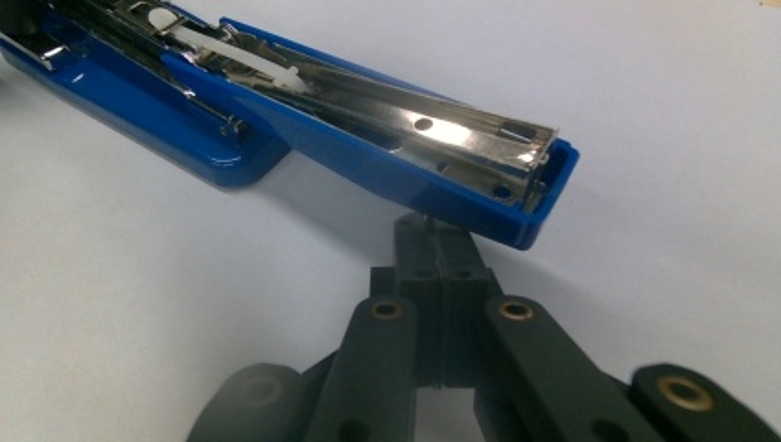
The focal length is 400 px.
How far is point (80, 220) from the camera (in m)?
0.121
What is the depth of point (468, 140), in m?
0.088
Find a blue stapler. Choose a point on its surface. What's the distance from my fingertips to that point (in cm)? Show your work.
Where the fingertips would meet: at (421, 243), depth ≈ 11.2 cm
Blue stapler: at (220, 93), depth ≈ 11.2 cm
Forward = object depth − fingertip depth = 11.2 − 11.2 = 0.0 cm
Right of the fingertips ≈ -5.6 cm
Down from the fingertips ≈ -4.2 cm
Distance = √(forward² + right² + down²) = √(0.0² + (-5.6)² + (-4.2)²) = 7.0 cm
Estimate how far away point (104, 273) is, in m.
0.112
